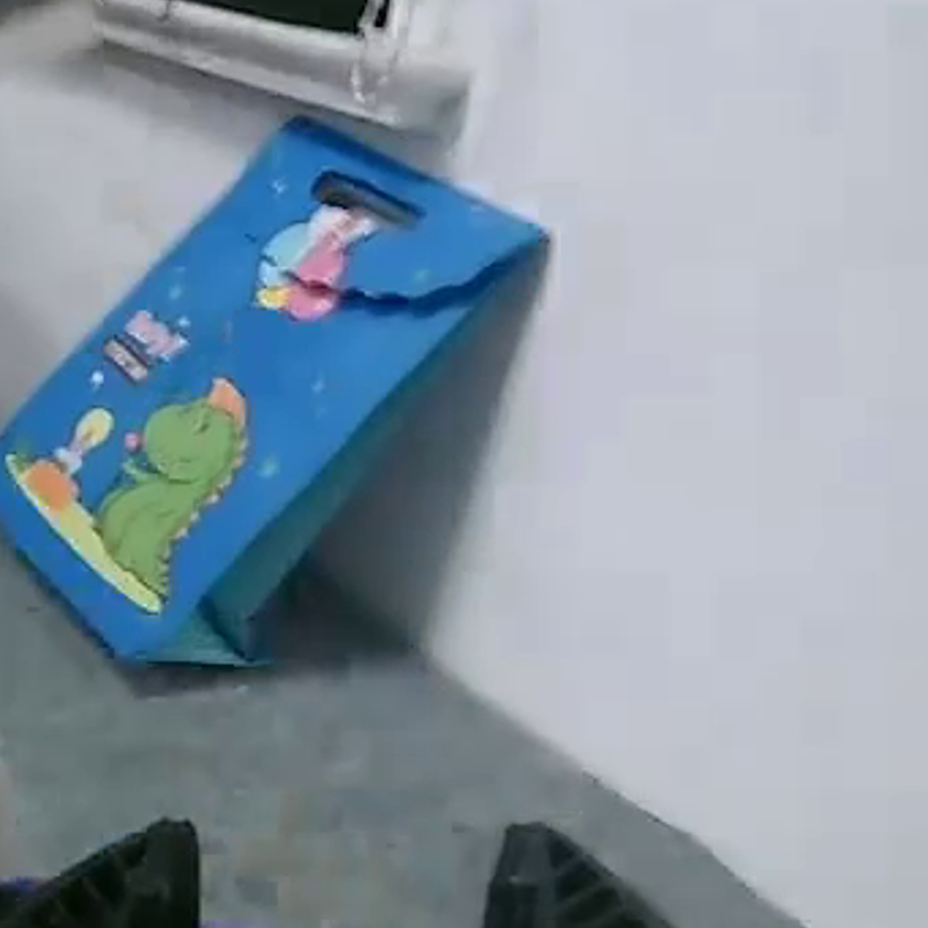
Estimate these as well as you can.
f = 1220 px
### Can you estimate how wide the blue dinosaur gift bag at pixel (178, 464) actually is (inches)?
10.5 in

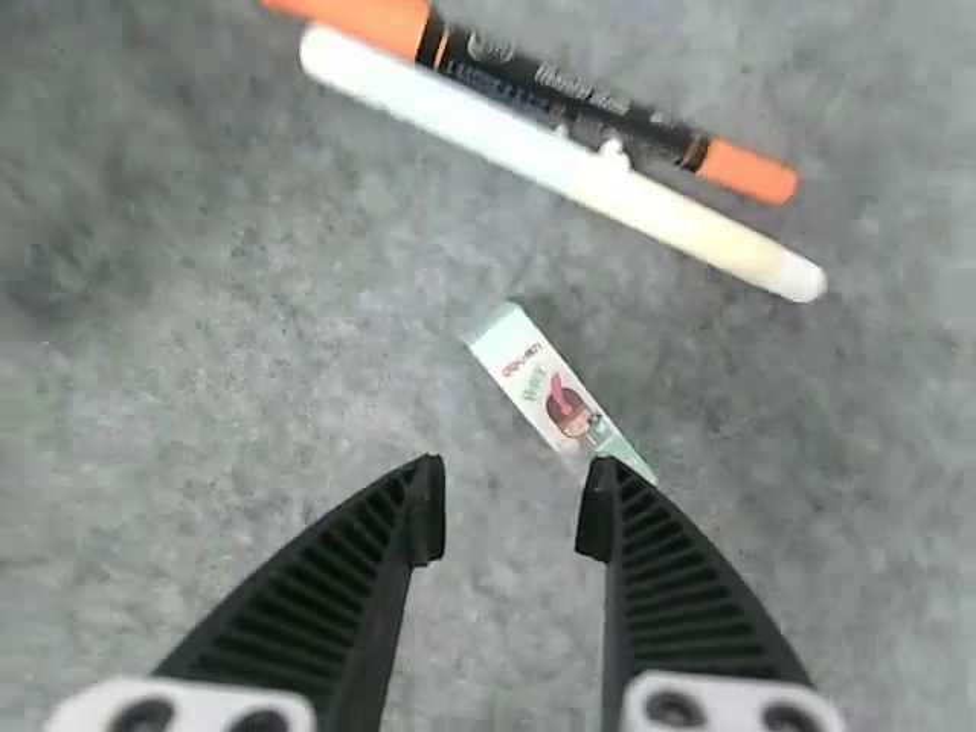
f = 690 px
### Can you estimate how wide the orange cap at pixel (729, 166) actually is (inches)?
0.4 in

